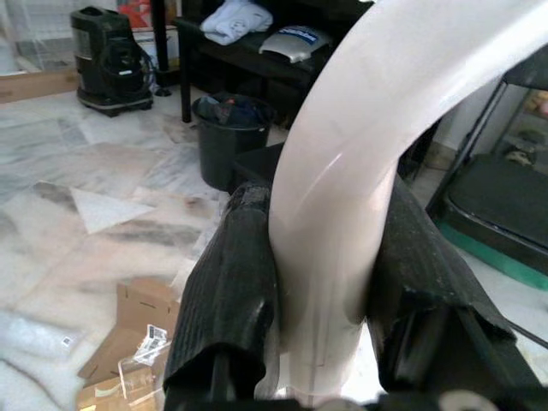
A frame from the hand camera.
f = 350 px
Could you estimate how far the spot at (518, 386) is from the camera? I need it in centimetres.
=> 6.3
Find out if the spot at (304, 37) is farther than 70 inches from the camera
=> no
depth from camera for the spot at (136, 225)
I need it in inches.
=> 40.0
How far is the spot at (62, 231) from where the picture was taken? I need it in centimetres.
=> 96.5
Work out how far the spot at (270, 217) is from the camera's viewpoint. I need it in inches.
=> 2.6
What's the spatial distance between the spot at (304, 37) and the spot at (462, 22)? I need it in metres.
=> 1.147
